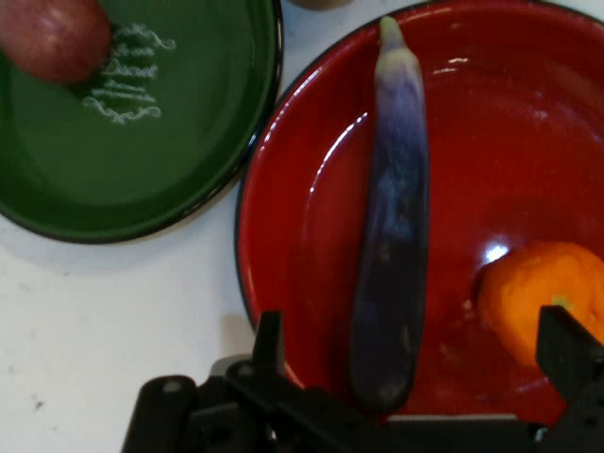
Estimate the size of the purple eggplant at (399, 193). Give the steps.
Actual span ≈ 17.6 cm
Endpoints: (378, 411), (413, 53)
Span in pixels = sqrt((413 - 378)^2 + (411 - 53)^2) = 360 px
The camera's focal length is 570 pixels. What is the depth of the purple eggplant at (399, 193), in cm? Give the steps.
Distance from the camera = focal length * actual span / span in pixels = 570 * 17.6 / 360 = 27.9 cm
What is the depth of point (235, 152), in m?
0.315
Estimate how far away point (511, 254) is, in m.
0.286
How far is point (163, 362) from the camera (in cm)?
34.7
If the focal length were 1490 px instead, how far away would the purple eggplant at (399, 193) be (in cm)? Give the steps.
Distance from the camera = focal length * actual span / span in pixels = 1490 * 17.6 / 360 = 72.8 cm
